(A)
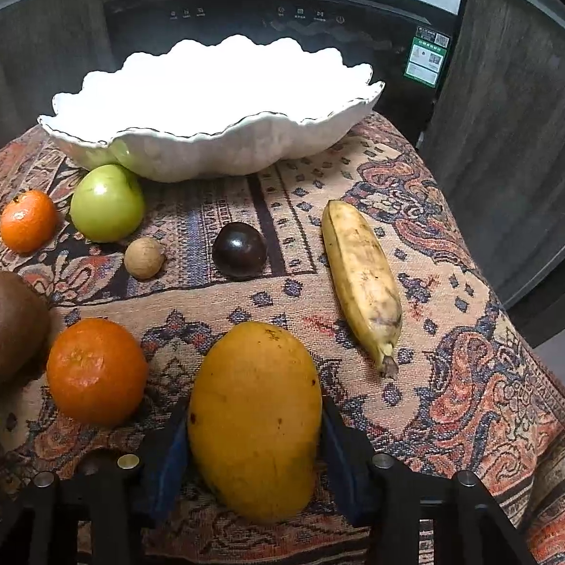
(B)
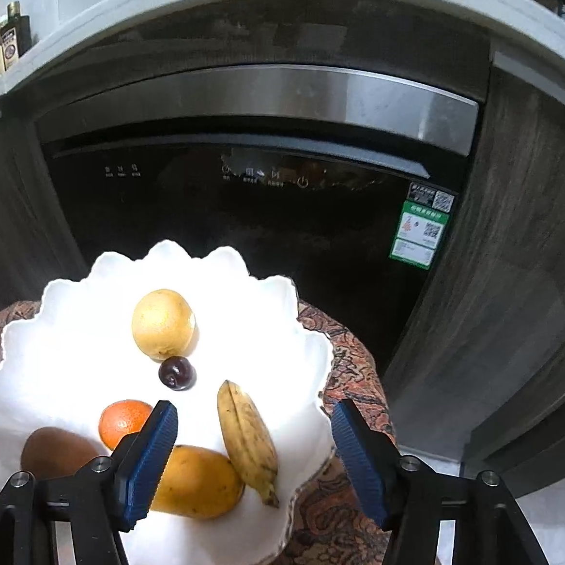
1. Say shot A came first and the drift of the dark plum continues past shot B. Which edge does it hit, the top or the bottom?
The bottom
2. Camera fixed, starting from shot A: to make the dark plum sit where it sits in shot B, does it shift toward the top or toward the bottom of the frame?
Toward the bottom
